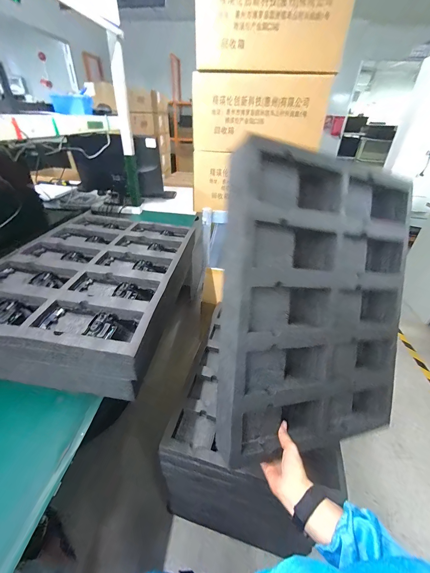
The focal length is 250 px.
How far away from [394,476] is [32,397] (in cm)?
128.9

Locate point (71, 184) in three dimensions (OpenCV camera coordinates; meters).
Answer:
(-1.028, -0.733, 1.756)

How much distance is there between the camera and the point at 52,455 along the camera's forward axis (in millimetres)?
420

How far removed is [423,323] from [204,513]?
74.85 inches

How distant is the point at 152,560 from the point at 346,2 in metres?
1.91

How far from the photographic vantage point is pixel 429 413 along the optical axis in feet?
4.02

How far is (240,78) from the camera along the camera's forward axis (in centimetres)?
91.6

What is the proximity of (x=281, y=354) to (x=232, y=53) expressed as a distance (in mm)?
1062

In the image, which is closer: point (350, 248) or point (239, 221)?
point (239, 221)

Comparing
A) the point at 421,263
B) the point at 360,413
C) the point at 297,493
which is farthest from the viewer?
the point at 421,263

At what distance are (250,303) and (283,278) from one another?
0.09m

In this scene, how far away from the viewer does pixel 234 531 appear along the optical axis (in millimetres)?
649

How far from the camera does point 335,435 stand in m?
0.55

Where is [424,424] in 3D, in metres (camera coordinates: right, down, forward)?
(1.018, 0.669, 1.191)

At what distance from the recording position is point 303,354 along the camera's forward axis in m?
0.53

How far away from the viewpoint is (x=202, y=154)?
1.07 metres

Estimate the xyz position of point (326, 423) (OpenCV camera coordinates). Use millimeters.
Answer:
(241, 297, 532)

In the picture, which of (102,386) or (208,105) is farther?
(208,105)

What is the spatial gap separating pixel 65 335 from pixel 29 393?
0.17 m

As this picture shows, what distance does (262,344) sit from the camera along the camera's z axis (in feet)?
1.49

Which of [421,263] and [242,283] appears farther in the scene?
[421,263]

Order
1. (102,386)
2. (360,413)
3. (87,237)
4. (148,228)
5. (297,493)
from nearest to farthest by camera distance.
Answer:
(297,493), (102,386), (360,413), (87,237), (148,228)

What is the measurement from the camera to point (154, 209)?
143.3cm
